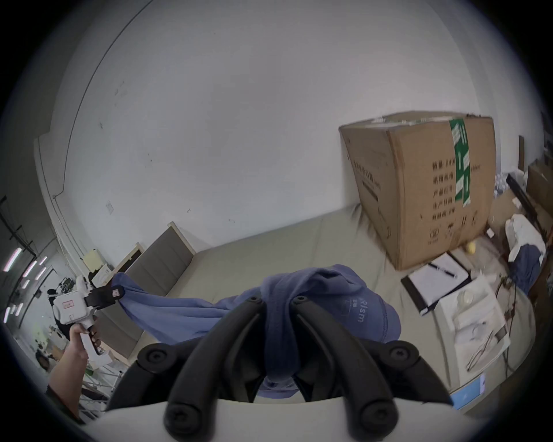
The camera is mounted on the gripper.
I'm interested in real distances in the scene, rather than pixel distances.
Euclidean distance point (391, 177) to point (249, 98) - 33.8 inches
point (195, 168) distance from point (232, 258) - 27.5 inches
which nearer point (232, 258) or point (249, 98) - point (249, 98)
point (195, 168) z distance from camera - 41.4 inches
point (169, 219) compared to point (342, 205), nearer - point (342, 205)
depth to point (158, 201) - 49.3 inches
